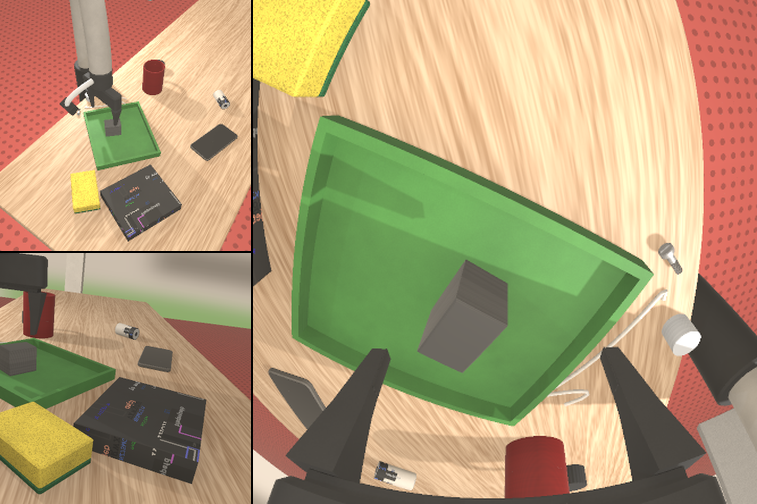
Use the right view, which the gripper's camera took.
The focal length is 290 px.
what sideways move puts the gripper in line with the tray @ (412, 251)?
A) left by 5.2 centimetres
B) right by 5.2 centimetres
A
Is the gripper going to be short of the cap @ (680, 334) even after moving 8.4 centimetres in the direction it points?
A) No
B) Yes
A
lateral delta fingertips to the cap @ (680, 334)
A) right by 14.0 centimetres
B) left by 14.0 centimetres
A
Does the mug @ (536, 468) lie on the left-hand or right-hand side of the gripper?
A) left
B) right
B
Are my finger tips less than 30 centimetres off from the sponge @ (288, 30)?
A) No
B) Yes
B
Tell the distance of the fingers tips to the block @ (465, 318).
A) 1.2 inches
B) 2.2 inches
A
